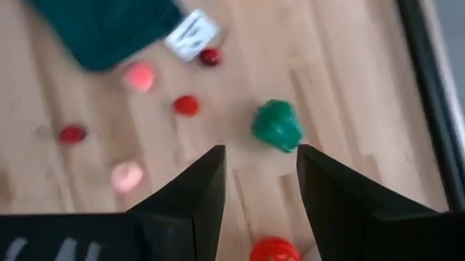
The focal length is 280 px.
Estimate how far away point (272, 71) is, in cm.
31.0
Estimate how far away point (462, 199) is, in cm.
31.3
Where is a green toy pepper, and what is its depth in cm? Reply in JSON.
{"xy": [277, 128], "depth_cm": 26.5}
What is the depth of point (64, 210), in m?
0.293
